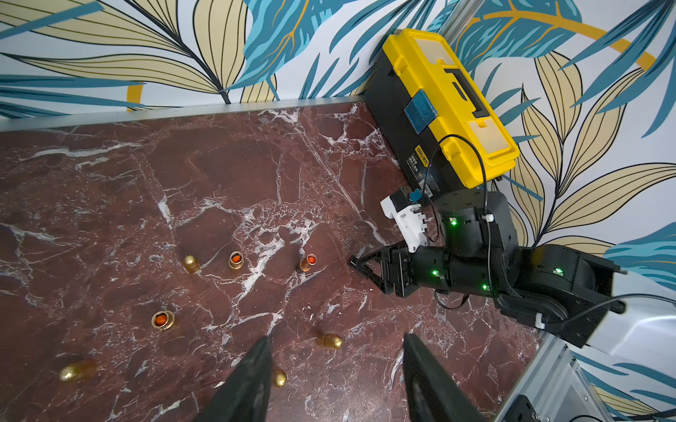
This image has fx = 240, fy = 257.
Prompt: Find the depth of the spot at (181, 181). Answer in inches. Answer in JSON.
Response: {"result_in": 15.3}

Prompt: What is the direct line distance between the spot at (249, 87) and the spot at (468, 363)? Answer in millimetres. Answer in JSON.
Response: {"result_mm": 688}

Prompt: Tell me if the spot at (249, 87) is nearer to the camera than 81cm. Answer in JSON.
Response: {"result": true}

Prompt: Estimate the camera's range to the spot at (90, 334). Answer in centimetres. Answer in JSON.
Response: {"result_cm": 28.1}

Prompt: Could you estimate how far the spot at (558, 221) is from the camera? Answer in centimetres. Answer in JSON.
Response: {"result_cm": 53.6}

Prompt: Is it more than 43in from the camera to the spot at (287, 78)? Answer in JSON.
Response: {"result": false}

